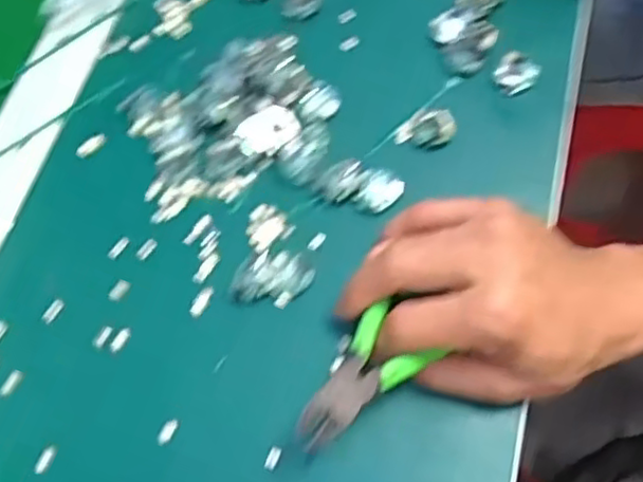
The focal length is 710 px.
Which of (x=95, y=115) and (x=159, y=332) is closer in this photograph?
(x=159, y=332)

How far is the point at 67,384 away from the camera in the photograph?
0.38m

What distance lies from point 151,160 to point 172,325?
10.2 cm

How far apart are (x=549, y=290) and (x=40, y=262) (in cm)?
27.5

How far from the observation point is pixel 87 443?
364 millimetres

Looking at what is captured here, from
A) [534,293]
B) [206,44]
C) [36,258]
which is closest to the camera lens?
[534,293]

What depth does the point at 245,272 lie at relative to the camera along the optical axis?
15.29 inches

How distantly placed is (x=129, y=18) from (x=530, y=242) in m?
0.30

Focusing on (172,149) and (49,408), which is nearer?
(49,408)

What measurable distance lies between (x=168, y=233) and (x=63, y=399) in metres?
0.10

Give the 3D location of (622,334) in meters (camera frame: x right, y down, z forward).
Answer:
(0.144, 0.044, 0.338)

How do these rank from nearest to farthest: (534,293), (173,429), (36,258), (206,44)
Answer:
(534,293) → (173,429) → (36,258) → (206,44)

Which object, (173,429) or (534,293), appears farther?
(173,429)

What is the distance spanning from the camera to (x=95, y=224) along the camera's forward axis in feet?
1.35

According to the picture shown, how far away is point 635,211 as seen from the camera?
1246 millimetres

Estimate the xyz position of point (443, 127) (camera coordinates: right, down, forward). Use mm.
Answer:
(72, -67, 412)

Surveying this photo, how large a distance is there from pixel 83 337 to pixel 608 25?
1.756 ft

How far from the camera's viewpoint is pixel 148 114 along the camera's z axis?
0.43 m

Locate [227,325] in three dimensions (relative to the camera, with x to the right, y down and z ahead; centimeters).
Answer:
(-5.0, 4.4, 38.4)

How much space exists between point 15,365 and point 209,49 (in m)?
0.22

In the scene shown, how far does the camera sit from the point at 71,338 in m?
0.39

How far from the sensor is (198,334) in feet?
1.26

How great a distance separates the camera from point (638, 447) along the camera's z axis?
47.5 cm
